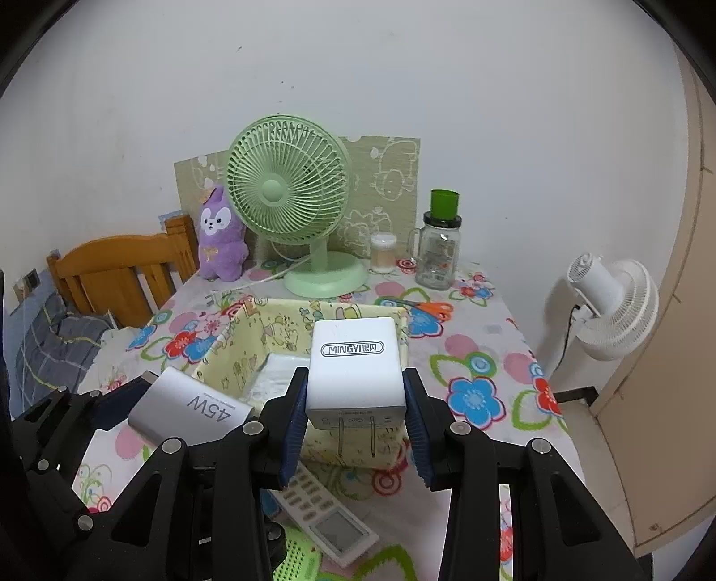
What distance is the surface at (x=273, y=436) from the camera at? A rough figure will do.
0.08 metres
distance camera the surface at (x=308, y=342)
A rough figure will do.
0.35 metres
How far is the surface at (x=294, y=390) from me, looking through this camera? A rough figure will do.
0.10 metres
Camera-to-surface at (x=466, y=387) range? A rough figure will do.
0.33 metres
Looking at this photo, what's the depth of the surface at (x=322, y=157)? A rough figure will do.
0.34 metres
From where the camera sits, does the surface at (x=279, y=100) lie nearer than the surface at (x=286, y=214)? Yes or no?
no
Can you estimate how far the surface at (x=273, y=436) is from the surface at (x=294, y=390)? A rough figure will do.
0.03 metres
